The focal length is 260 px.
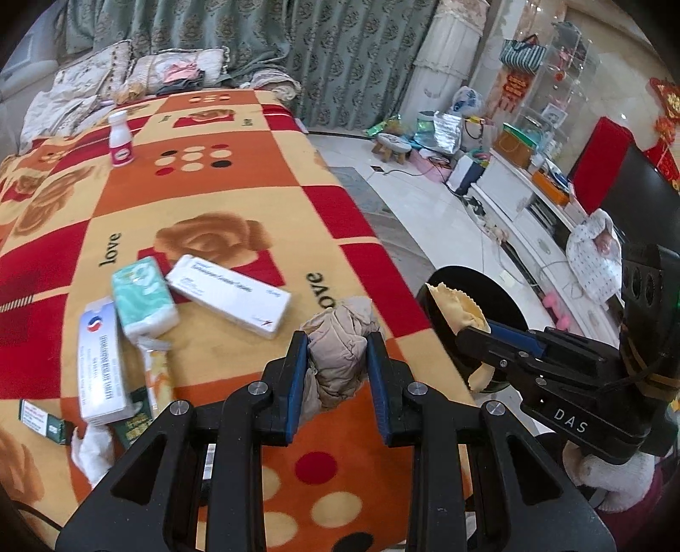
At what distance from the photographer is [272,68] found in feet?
4.044

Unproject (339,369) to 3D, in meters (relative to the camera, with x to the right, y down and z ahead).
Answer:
(0.001, 0.037, 0.102)

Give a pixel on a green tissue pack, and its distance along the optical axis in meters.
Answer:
(143, 299), 0.180 meters

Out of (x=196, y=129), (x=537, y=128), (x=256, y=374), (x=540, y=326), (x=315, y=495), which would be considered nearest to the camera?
(x=315, y=495)

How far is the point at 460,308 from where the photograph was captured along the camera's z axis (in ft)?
0.504

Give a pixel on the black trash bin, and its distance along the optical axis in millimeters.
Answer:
(485, 292), 382 millimeters

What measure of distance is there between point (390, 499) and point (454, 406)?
0.506 feet

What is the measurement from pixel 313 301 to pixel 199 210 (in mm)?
195

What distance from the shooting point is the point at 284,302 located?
0.221m

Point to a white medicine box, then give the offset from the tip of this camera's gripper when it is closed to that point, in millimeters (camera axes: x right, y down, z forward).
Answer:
[230, 294], offset (-92, -20, 83)

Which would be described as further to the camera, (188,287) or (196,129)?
(196,129)

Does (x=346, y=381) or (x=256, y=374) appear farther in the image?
(x=256, y=374)

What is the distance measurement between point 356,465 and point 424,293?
0.723ft

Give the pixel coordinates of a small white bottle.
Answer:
[120, 137]

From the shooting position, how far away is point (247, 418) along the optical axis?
0.063 metres

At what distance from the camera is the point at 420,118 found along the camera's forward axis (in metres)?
1.761

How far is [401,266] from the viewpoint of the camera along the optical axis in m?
1.042

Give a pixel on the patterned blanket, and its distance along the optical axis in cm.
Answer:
(238, 199), 32.9 cm

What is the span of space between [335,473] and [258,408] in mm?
140

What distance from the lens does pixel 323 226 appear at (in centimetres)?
33.0

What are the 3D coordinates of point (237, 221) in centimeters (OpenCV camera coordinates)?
(-12.2, -7.0, 30.2)

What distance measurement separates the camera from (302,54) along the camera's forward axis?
4.497ft

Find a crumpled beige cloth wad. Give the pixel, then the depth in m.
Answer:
(342, 344), 0.102 m
